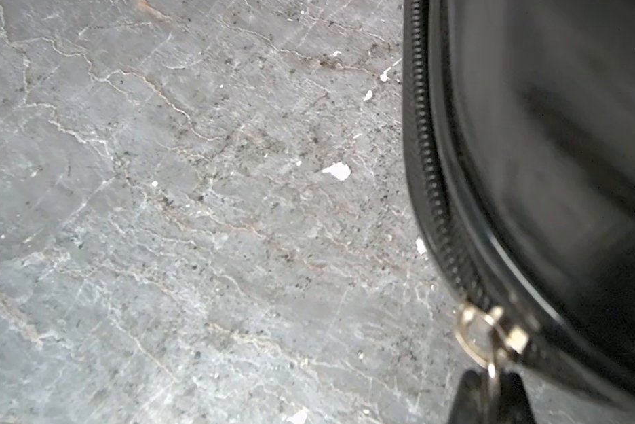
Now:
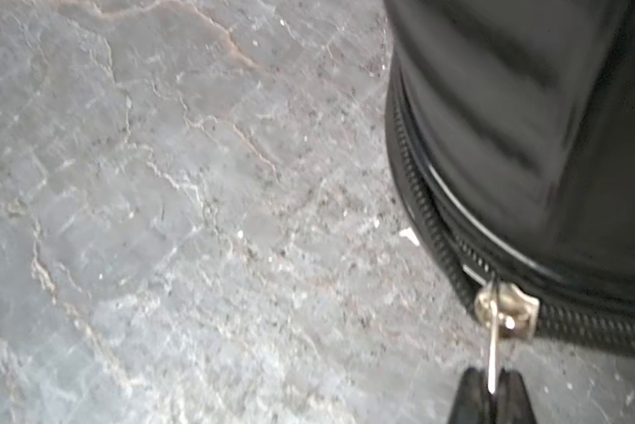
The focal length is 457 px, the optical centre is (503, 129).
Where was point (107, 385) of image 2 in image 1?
[15, 342]
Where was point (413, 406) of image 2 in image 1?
[340, 331]
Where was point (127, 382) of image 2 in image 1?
[37, 337]
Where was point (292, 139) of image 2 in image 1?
[207, 88]
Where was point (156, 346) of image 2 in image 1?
[67, 299]
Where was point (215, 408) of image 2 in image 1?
[134, 353]
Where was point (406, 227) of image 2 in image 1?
[330, 166]
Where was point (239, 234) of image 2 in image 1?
[153, 183]
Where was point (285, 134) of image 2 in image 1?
[199, 83]
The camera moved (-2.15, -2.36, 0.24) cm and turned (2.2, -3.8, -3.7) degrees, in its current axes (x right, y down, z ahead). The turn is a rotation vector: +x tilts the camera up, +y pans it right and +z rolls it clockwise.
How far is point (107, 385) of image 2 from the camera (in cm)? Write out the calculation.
Match in image 1: (15, 342)
Lens distortion: small, but non-square pixels can throw off triangulation
Estimated depth ≈ 17.8 cm
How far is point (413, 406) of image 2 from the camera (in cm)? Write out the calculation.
Match in image 1: (340, 331)
Lens distortion: small, but non-square pixels can throw off triangulation
Estimated depth ≈ 17.7 cm
